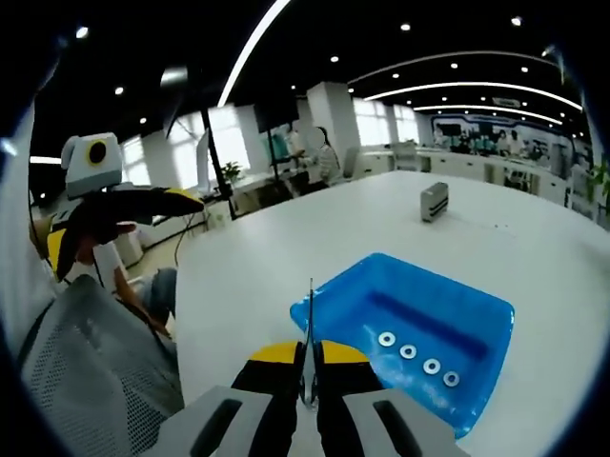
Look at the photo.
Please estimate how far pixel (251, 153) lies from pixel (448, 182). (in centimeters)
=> 430.0 centimeters
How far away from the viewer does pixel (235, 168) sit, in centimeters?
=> 291.5 centimeters
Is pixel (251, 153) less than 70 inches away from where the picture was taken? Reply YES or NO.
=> NO
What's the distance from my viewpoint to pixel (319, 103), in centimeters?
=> 349.3 centimeters
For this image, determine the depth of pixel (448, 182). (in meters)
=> 0.682 meters
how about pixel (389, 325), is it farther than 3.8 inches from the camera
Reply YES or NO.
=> YES
